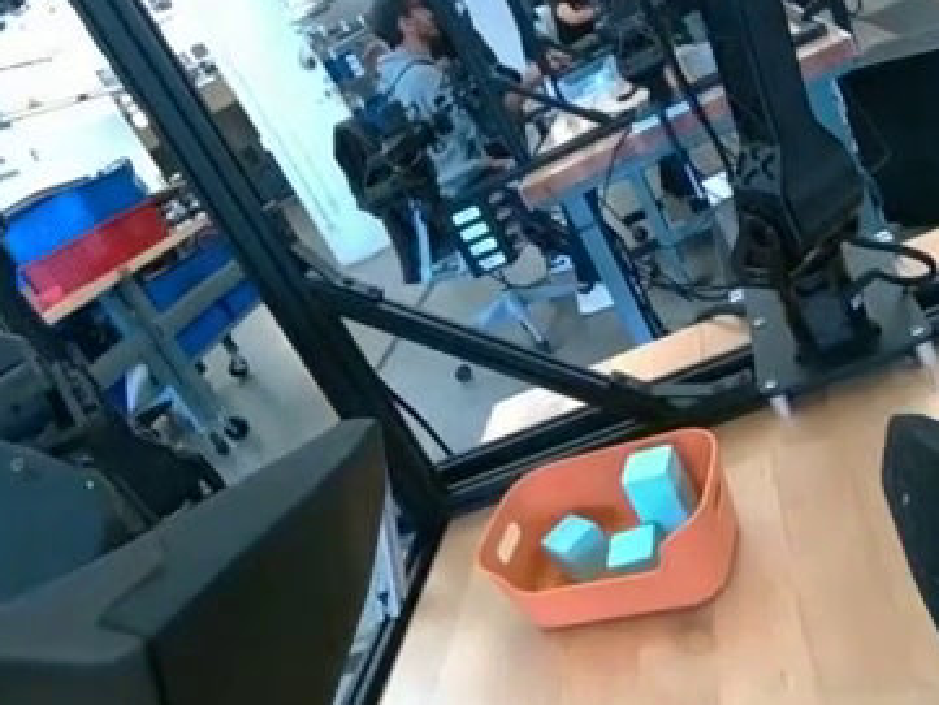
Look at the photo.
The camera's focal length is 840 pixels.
the teal block at <656, 482> lateral side vs the fingertips:
Right.
the teal block at <656, 482> vertical misalignment, end effector frame:
Down: 21.9 cm.
the teal block at <656, 482> approach-axis distance ahead of gripper:
33.5 cm.
